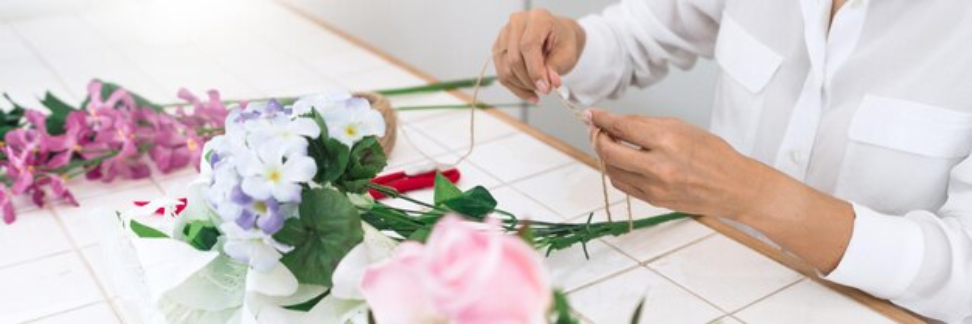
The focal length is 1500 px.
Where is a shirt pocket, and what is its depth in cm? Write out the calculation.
Location: (741, 84)
Edges: (738, 149), (742, 27)
Size in pixels = sqrt((742 - 738)^2 + (149 - 27)^2) = 122 px
True size: about 11.1 cm
Depth = focal length * true size / size in pixels = 1500 * 11.1 / 122 = 136.5 cm
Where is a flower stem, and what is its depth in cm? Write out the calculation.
Location: (463, 106)
Edges: (395, 109), (534, 106)
Size in pixels = sqrt((534 - 395)^2 + (109 - 106)^2) = 139 px
True size: about 13.5 cm
Depth = focal length * true size / size in pixels = 1500 * 13.5 / 139 = 145.7 cm
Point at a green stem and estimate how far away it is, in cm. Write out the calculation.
Location: (381, 92)
Edges: (163, 107), (492, 79)
Size in pixels = sqrt((492 - 163)^2 + (107 - 79)^2) = 330 px
True size: about 33.1 cm
Depth = focal length * true size / size in pixels = 1500 * 33.1 / 330 = 150.5 cm
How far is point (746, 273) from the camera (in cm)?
113.6
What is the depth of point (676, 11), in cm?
143.4
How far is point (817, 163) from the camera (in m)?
1.283
